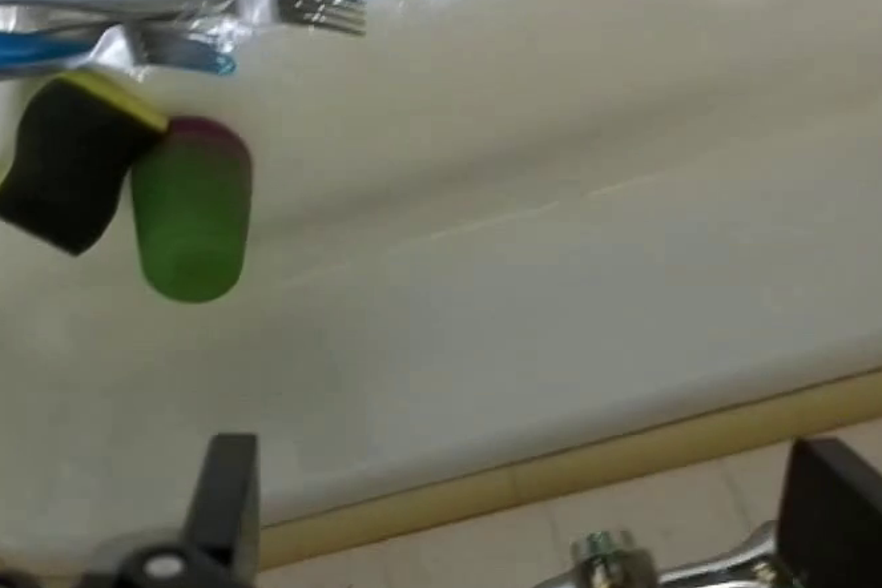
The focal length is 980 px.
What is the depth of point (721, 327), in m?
0.61
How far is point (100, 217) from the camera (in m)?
0.62
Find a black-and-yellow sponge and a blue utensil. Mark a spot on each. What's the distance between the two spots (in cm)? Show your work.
Black-and-yellow sponge: pixel (71, 168), depth ≈ 59.7 cm
Blue utensil: pixel (0, 45), depth ≈ 54.3 cm
Gap across the image ≈ 6.2 cm
Depth gap = 59.7 - 54.3 = 5.4 cm
Distance = sqrt(gap across the image^2 + depth gap^2) = sqrt(6.2^2 + 5.4^2) = 8.2 cm
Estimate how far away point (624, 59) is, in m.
0.61
